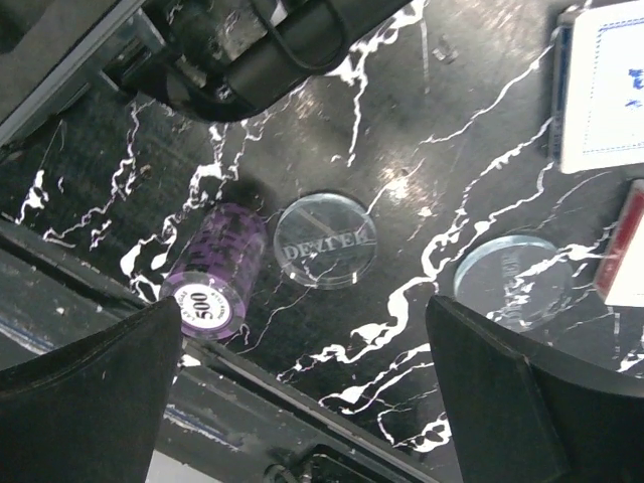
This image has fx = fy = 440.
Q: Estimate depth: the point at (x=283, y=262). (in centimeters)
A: 26 cm
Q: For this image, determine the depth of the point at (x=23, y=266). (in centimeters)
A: 28 cm
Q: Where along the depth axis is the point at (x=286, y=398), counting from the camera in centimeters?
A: 33 cm
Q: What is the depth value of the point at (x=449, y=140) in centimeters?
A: 22 cm
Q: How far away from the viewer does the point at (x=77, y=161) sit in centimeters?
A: 24 cm
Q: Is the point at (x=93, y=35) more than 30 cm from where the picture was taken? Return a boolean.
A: false
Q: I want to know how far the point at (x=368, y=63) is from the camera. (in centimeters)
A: 20 cm
